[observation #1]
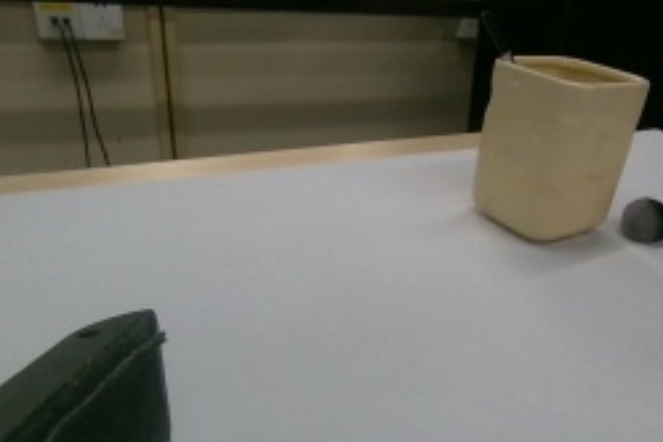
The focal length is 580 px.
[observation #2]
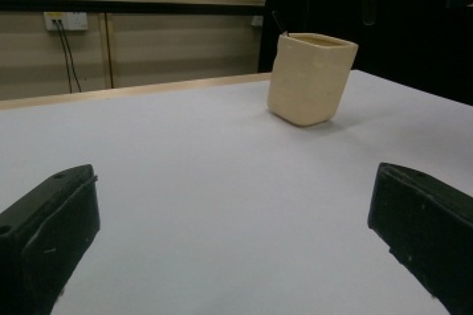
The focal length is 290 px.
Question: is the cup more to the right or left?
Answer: right

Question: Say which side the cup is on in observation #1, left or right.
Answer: right

